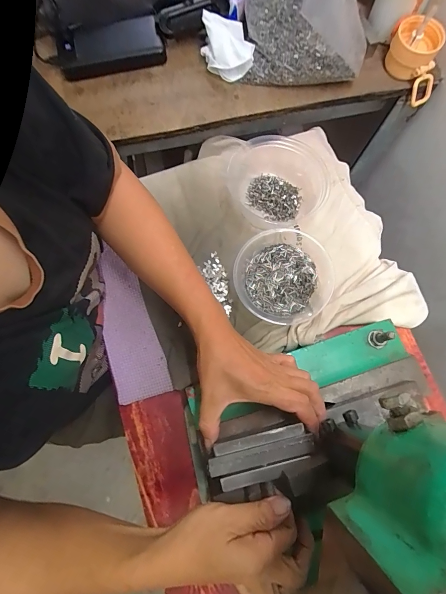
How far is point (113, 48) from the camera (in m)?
0.457
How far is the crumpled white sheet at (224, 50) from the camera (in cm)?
45.9
